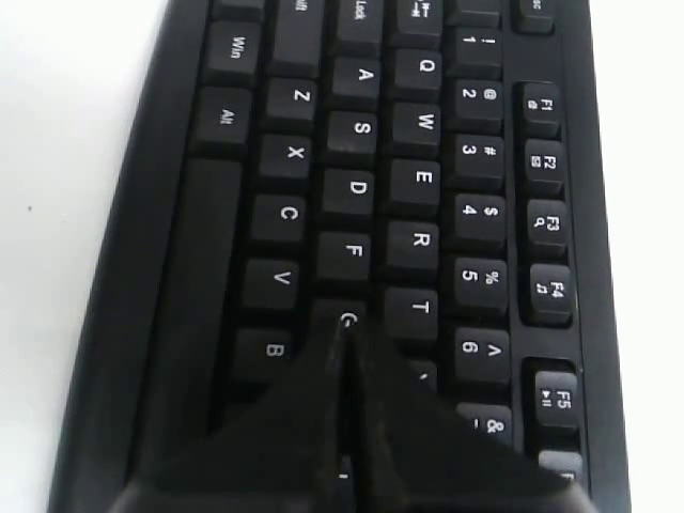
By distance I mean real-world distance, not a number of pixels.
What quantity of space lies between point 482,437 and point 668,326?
126 mm

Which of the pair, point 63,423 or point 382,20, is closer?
point 63,423

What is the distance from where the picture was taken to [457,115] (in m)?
0.159

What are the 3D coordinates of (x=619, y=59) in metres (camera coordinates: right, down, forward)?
(0.100, -0.063, 0.191)

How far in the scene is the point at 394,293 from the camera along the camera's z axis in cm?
14.3

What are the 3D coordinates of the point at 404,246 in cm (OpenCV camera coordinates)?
(1.8, 0.3, 14.7)

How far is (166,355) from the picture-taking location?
0.454 feet

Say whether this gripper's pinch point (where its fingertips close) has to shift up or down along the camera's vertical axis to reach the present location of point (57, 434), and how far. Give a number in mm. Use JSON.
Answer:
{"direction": "down", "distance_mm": 22}

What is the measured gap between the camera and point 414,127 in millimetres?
158

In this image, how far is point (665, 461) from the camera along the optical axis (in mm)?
153

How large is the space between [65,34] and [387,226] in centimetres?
13.0

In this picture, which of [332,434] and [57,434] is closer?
[332,434]

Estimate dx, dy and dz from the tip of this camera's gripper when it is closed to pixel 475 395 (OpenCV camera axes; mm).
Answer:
(33, 8, 17)

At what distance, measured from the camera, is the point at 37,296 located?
15.7 cm

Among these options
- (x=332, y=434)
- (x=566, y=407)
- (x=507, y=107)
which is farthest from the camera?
(x=507, y=107)

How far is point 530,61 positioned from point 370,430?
138 mm

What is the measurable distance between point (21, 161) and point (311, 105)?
0.308 feet

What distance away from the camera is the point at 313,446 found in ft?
0.211

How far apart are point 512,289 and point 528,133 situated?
1.88 inches

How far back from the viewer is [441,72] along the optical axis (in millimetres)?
166

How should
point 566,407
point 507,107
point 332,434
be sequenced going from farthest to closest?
point 507,107 → point 566,407 → point 332,434

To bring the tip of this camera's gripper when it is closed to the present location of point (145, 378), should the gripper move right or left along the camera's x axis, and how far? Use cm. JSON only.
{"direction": "left", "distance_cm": 5.2}

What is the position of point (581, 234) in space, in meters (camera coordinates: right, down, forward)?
(0.069, 0.000, 0.153)

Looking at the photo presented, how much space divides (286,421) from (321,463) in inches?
0.51

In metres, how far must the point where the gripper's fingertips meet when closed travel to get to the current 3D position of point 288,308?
0.030

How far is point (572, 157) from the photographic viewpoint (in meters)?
0.159

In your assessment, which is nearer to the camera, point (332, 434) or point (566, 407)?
point (332, 434)
